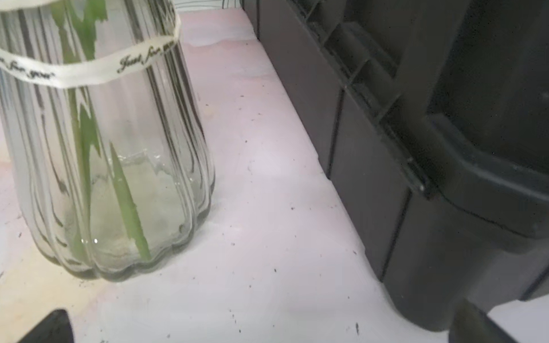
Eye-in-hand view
The 3D distance between point [355, 131] and point [251, 63] comes to 0.193 metres.
Out of point [355, 131] and point [525, 170], the one further from the camera is point [355, 131].
In camera coordinates, point [446, 106] has a depth of 0.133 metres.
Judging by eye, point [397, 95] is 0.144 metres from the camera.
